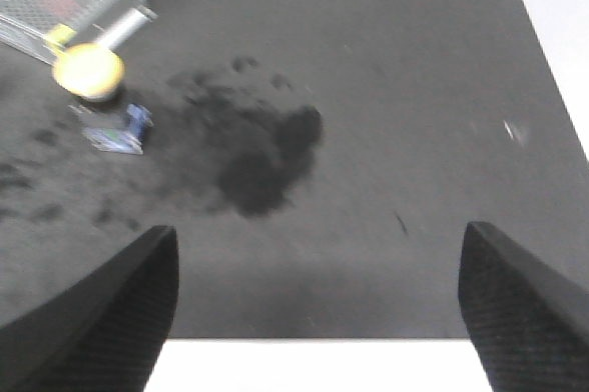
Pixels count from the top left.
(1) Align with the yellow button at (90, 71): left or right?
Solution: left
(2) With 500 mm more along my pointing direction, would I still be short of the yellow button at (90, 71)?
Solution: no
